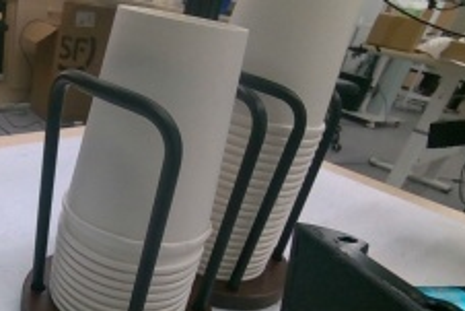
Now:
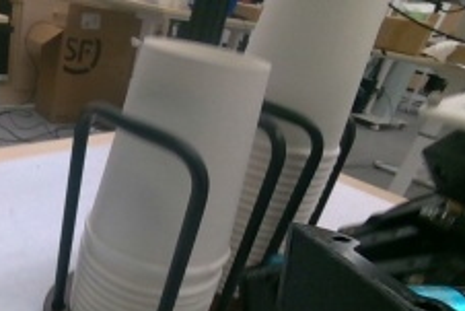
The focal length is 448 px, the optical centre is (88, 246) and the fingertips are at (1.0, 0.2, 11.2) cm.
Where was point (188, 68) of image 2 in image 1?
[163, 30]
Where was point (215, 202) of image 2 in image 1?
[192, 174]
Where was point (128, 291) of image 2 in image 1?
[106, 267]
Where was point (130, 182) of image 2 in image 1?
[107, 154]
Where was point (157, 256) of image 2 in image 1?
[134, 231]
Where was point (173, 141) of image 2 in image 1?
[145, 102]
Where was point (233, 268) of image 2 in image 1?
[215, 249]
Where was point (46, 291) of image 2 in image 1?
[26, 273]
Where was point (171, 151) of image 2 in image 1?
[144, 115]
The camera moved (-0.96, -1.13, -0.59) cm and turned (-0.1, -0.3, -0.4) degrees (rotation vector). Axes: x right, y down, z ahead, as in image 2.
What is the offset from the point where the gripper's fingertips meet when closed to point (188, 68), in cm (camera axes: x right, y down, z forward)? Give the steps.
Same point in image 1: (163, 30)
Lens distortion: small
With the camera's turn undone = (163, 30) rotated by (0.1, 0.3, 0.4) degrees = (167, 29)
Shift in y = 29 - 68 = -39 px
Pixels from centre = 29 - 246 = -217 px
Depth = (focal length * move down - pixels from centre * move ahead) / shift = (448 * (-1.13) - (-217) * (-0.59)) / (-39) = (-506.24 - 128.03) / (-39) = -634.27 / (-39) = 16.3 cm
Right of the camera = (x - centre x) * depth / focal length = (188 - 88) * 16.3 / 448 = 3.6 cm
Down from the camera = (y - centre y) * depth / focal length = (68 - 246) * 16.3 / 448 = -6.5 cm
From the fingertips = (right, down, depth) - fingertips = (3.6, -6.5, 16.3) - (1.0, 0.2, 11.2) = (2.6, -6.7, 5.1) cm
If I closed now, would that point be between the fingertips? no
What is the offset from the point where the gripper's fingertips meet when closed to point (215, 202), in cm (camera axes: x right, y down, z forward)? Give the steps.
Same point in image 1: (192, 174)
Lens distortion: small
With the camera's turn undone = (192, 174) rotated by (0.1, 0.3, 0.4) degrees = (195, 174)
Shift in y = 174 - 202 = -28 px
Pixels from centre = 174 - 246 = -72 px
Depth = (focal length * move down - pixels from centre * move ahead) / shift = (448 * (-1.13) - (-72) * (-0.59)) / (-28) = (-506.24 - 42.48) / (-28) = -548.72 / (-28) = 19.6 cm
Right of the camera = (x - centre x) * depth / focal length = (215 - 88) * 19.6 / 448 = 5.6 cm
Down from the camera = (y - centre y) * depth / focal length = (202 - 246) * 19.6 / 448 = -1.9 cm
From the fingertips = (right, down, depth) - fingertips = (5.6, -1.9, 19.6) - (1.0, 0.2, 11.2) = (4.6, -2.1, 8.4) cm
If I closed now, would that point be between the fingertips? no
